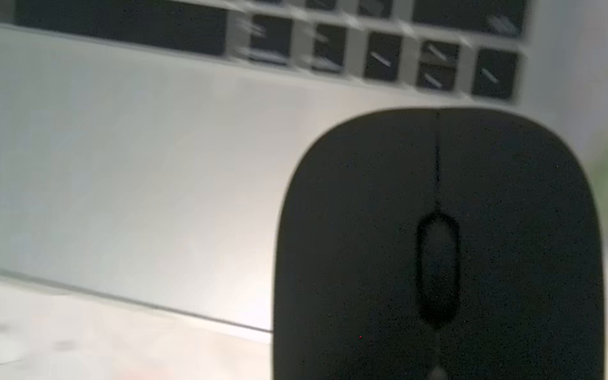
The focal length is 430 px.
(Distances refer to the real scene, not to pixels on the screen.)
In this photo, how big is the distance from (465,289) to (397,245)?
0.013m

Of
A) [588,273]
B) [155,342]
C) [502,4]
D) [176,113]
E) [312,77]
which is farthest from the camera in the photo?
[155,342]

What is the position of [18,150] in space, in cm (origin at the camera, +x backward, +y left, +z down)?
(-20.6, 10.5, -1.4)

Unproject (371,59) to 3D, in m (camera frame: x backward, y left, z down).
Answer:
(-0.147, -0.024, -0.041)

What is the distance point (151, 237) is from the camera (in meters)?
0.189

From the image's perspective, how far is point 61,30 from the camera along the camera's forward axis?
0.635 ft

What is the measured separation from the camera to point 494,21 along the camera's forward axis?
0.130 meters

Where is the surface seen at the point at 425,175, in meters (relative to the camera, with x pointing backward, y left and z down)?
(-0.069, -0.020, -0.002)

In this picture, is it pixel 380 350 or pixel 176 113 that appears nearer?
pixel 380 350

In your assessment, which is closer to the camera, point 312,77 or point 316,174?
point 316,174

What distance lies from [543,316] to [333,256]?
0.115 feet

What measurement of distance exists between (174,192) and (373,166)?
12.5 centimetres

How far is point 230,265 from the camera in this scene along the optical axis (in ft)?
0.581

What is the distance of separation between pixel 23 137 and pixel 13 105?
0.46 inches

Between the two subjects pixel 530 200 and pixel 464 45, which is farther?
pixel 464 45

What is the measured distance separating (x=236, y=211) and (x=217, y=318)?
0.138 feet

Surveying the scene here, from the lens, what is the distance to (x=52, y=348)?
0.218 meters

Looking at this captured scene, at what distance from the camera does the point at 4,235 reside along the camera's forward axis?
0.697 ft

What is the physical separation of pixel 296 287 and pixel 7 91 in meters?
0.178

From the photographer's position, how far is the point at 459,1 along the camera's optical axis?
134 mm

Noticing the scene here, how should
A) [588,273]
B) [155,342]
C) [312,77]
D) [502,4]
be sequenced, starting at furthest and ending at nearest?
[155,342], [312,77], [502,4], [588,273]

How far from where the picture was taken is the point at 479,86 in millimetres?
133

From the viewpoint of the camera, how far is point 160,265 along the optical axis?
18.9cm
